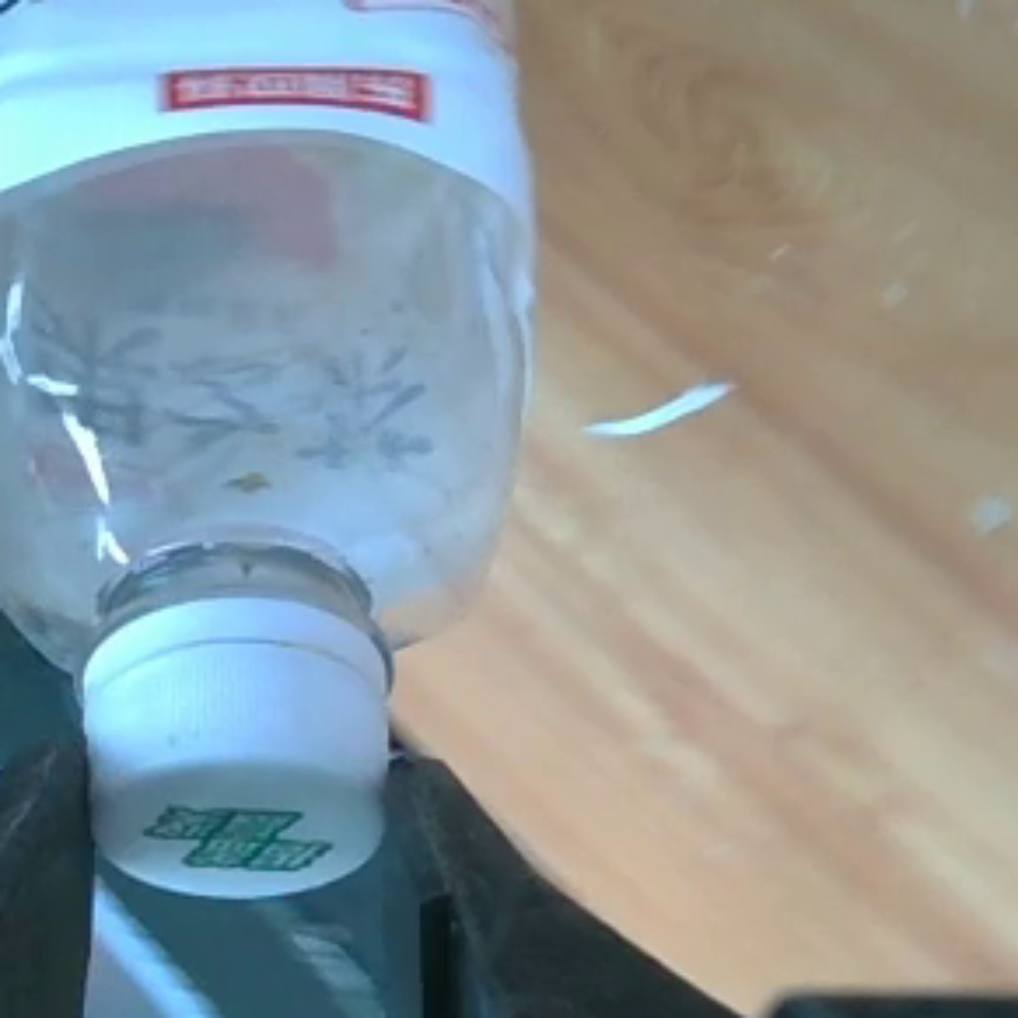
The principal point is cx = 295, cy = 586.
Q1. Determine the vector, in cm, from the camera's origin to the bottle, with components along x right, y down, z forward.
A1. (-0.6, -3.1, 15.6)

